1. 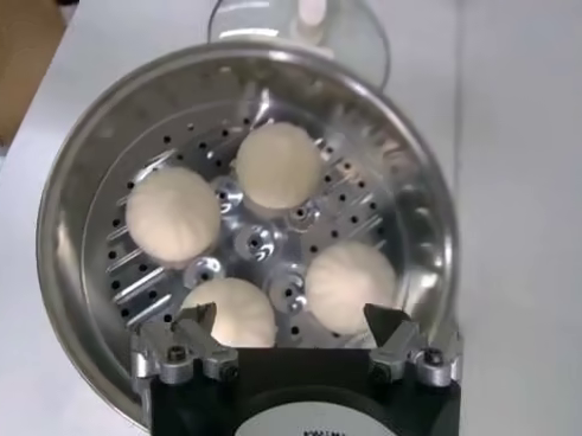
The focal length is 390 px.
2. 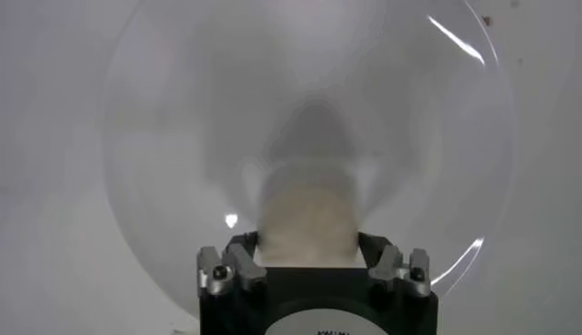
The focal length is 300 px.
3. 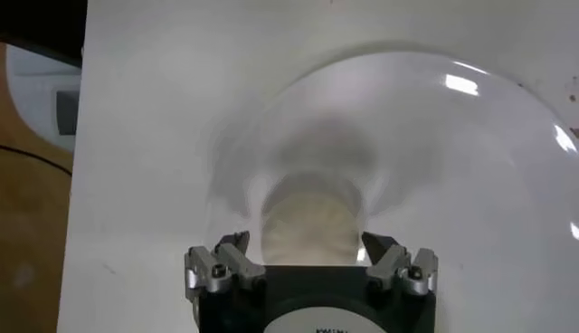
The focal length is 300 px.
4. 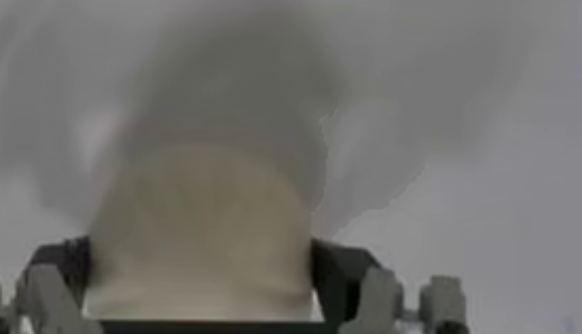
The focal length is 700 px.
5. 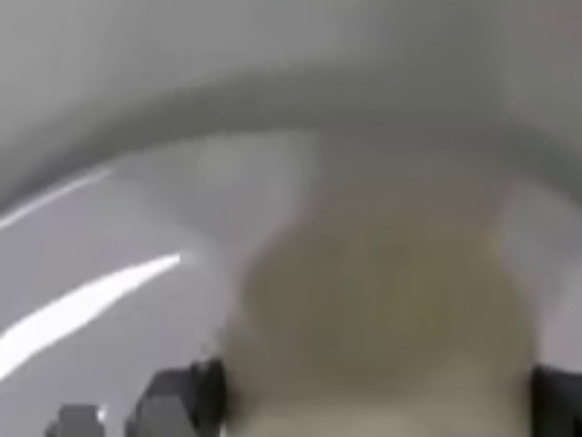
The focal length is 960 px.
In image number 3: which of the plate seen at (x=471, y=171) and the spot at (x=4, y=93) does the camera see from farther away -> Between the plate seen at (x=471, y=171) and the spot at (x=4, y=93), the one lying at greater depth is the spot at (x=4, y=93).
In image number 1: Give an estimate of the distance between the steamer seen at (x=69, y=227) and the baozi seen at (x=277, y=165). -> The vector from the steamer seen at (x=69, y=227) to the baozi seen at (x=277, y=165) has a length of 16.9 cm.
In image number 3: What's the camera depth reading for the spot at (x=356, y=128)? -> The spot at (x=356, y=128) lies at roughly 25.5 cm from the camera.
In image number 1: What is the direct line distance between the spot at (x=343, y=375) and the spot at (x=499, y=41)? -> In the real scene, the spot at (x=343, y=375) and the spot at (x=499, y=41) are separated by 72.9 cm, point to point.
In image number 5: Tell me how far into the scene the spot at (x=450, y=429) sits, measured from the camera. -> From where the picture was taken, the spot at (x=450, y=429) is about 28.2 cm away.
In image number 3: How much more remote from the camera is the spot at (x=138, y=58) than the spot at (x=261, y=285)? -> Compared with the spot at (x=261, y=285), the spot at (x=138, y=58) is farther from the lens by 13.6 cm.
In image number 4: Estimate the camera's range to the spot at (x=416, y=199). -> The camera is separated from the spot at (x=416, y=199) by 25.7 cm.
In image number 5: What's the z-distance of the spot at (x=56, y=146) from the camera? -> The camera is separated from the spot at (x=56, y=146) by 29.6 cm.
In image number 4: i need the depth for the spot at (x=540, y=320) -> Measured from the camera, the spot at (x=540, y=320) is 26.4 cm away.
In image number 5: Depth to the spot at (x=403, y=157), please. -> The estimated depth of the spot at (x=403, y=157) from the camera is 27.2 cm.
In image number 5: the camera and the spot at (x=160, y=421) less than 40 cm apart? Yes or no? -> yes
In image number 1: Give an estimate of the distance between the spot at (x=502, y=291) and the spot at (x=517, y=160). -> The Euclidean distance from the spot at (x=502, y=291) to the spot at (x=517, y=160) measures 20.7 cm.
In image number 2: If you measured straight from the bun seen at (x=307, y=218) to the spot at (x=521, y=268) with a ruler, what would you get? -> Between the bun seen at (x=307, y=218) and the spot at (x=521, y=268), the distance is 19.4 cm.
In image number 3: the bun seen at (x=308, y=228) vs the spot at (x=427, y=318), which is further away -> Of the pair the bun seen at (x=308, y=228) and the spot at (x=427, y=318), the one farther out is the bun seen at (x=308, y=228).
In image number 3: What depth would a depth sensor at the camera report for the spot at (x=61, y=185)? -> The spot at (x=61, y=185) sits 109.2 cm from the camera.
